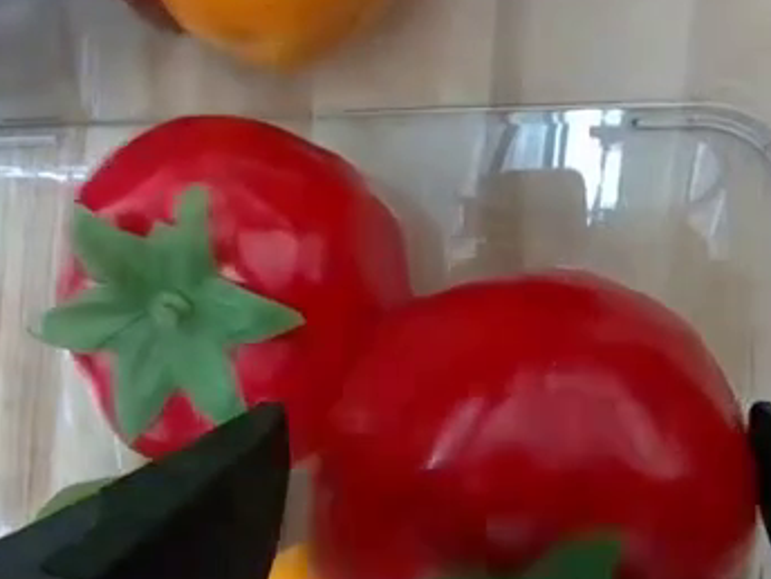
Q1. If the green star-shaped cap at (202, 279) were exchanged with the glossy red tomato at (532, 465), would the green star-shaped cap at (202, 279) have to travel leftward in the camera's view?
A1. no

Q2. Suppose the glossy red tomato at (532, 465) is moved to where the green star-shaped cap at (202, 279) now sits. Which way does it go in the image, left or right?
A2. left

